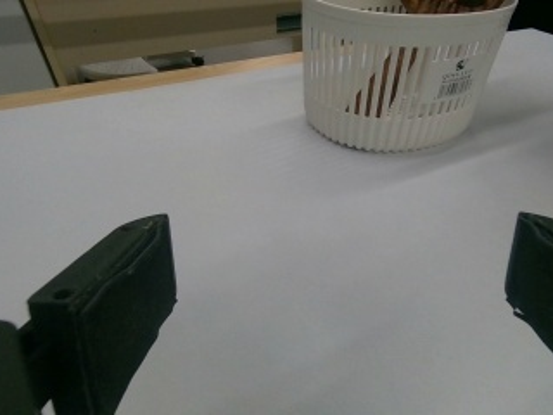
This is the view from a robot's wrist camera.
Out of the basket at x=403, y=78 and the point at x=227, y=108, the one further from the camera is the point at x=227, y=108.
From where the picture was taken, the point at x=75, y=89 is about 430 mm away.
As far as I can tell, the point at x=237, y=128 is 323 mm from the camera.
From where the picture was taken, the point at x=427, y=322 is about 175 mm away.
Depth-wise, of the point at x=353, y=317 and the point at x=413, y=196, the nearer is the point at x=353, y=317.
The picture puts the point at x=228, y=23 at a depth of 1406 mm.
In the real scene, the basket at x=403, y=78 and the point at x=227, y=108 are separated by 170 mm, point to point.
